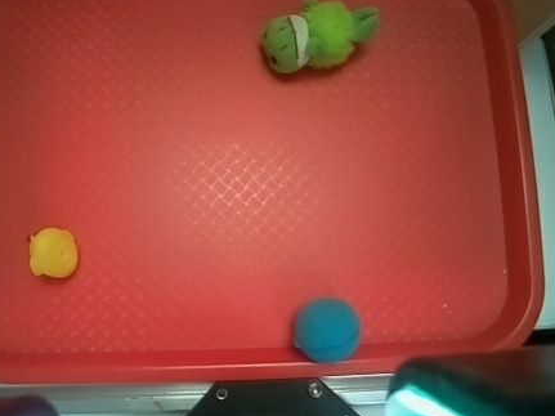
Operator: Is the ball to the left or right of the duck in the image?
Robot: right
Operator: On the screen, to get to the duck, which vertical direction does the ball need to take?
Robot: up
Operator: Is the width of the duck larger than 0.047 metres?
Robot: no
Operator: Based on the photo, is the ball too wide to grip with fingers that open to 0.02 metres?
Robot: yes
